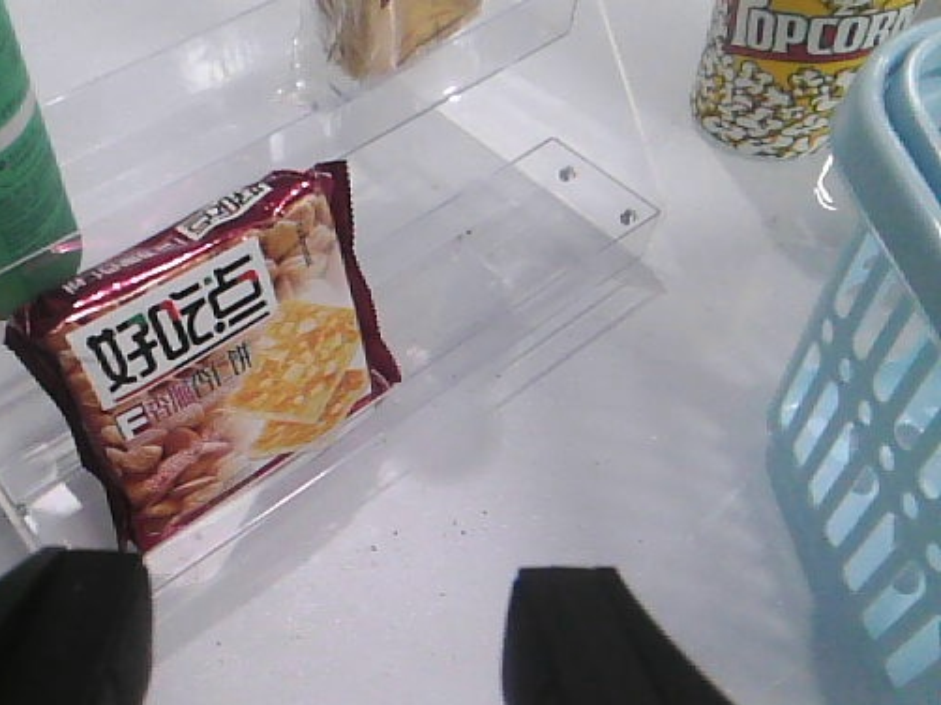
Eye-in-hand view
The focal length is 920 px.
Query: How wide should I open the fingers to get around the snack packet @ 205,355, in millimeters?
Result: Best guess: 134 mm.
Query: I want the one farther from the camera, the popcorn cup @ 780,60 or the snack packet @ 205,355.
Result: The popcorn cup is more distant.
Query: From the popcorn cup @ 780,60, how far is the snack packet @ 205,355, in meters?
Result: About 0.358 m.
